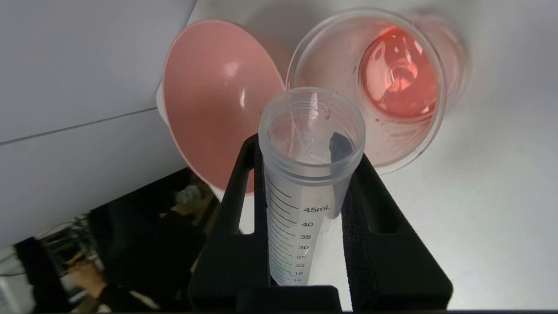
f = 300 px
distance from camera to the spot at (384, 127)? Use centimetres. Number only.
25.2

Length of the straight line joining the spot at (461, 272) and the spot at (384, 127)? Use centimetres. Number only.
14.1

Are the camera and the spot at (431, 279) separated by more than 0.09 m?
nope

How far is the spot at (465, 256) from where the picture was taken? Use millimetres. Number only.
248

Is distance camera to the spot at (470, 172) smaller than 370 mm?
yep

